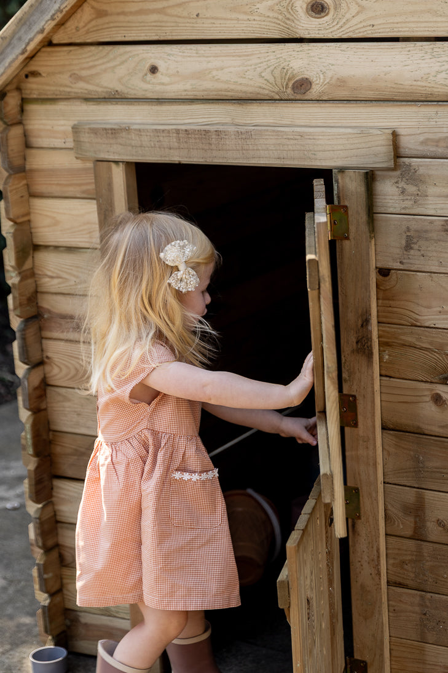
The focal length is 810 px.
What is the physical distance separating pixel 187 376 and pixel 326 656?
38.1 inches

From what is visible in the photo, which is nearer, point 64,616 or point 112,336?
point 112,336

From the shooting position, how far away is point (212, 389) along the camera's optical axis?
2.44 metres

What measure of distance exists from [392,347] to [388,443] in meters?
0.32

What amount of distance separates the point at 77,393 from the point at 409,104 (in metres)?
1.65

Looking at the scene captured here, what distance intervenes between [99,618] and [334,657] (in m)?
1.15

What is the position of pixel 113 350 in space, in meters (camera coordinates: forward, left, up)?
(2.56, 0.35, -0.04)

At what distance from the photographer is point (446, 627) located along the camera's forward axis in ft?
8.83

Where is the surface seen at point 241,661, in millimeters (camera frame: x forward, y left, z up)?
(3434, -73, -1372)

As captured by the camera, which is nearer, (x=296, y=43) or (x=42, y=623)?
(x=296, y=43)

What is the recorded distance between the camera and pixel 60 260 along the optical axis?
3.07m

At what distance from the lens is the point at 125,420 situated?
105 inches

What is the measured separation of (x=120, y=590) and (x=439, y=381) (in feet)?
4.07

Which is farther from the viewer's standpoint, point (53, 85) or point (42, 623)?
point (42, 623)

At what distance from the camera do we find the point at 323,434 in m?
2.20

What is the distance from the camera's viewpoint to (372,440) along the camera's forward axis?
2.59 metres

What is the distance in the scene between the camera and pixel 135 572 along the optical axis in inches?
106

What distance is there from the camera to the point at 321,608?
2453 mm

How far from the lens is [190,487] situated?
105 inches

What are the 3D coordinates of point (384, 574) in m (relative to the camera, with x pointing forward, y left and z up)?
(2.72, -0.54, -0.79)

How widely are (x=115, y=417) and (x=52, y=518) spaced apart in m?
0.91
